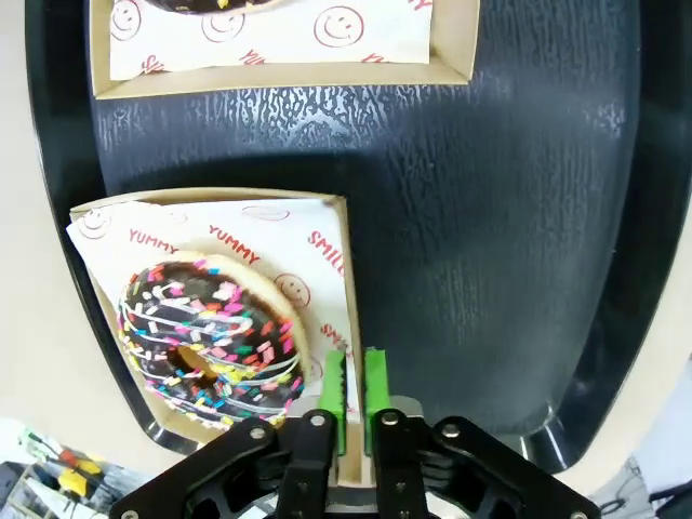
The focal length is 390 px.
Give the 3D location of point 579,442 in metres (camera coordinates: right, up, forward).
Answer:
(0.137, -0.105, 0.192)

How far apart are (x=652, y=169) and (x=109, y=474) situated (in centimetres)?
93.3

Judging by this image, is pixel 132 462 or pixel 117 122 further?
pixel 132 462

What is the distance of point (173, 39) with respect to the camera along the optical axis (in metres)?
0.116

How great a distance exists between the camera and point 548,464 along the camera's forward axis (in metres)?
0.204

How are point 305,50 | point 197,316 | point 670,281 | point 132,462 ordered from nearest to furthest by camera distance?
point 305,50 → point 197,316 → point 670,281 → point 132,462

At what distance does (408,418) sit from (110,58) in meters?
0.158

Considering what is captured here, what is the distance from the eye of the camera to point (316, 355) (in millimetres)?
159

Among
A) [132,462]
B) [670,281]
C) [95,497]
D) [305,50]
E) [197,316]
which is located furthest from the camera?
[95,497]

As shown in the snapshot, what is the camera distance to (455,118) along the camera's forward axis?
0.139m

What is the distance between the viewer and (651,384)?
199mm

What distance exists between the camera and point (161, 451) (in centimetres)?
28.0

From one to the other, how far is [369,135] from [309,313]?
0.237 ft

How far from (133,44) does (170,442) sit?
9.08 inches

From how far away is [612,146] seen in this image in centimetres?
13.5

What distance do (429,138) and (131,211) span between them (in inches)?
4.61

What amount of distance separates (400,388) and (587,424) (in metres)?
0.114

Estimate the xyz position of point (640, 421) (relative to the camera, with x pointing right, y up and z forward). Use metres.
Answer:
(0.211, -0.111, 0.216)

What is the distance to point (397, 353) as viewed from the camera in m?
0.194

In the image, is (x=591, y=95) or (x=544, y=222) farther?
(x=544, y=222)

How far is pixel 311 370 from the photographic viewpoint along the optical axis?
0.532 ft

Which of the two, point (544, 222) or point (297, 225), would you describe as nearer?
point (297, 225)

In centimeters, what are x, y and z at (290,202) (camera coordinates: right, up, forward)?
(-2.0, 2.1, 12.6)
